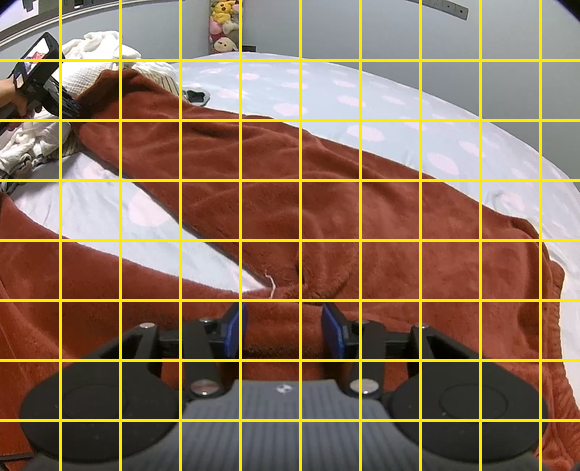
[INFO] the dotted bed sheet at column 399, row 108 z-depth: 567 mm
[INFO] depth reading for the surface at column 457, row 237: 257 mm
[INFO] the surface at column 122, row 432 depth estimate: 36 mm
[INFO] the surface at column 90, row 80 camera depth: 329 mm
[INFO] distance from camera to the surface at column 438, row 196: 301 mm
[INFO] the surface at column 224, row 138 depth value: 345 mm
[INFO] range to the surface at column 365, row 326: 90 mm
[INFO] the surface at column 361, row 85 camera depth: 684 mm
